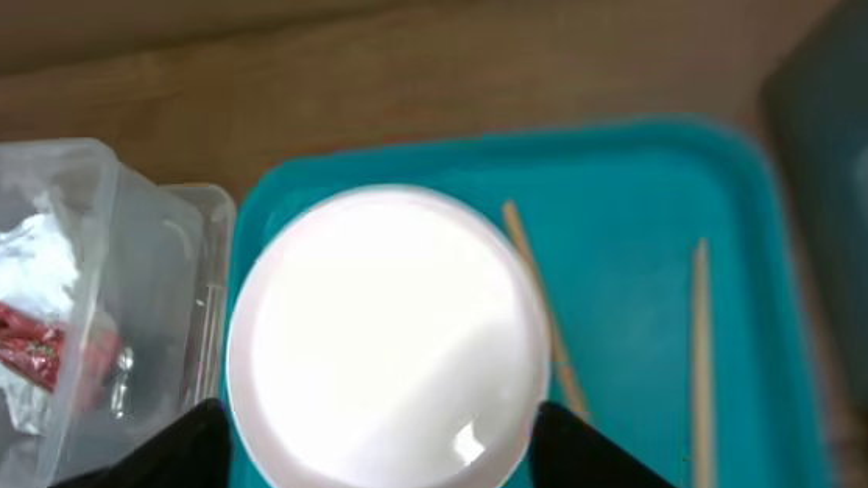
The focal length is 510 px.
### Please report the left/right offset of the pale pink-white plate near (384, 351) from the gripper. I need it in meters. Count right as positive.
0.002

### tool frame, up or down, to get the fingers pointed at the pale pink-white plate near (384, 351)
down

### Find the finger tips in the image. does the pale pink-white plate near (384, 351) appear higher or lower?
higher

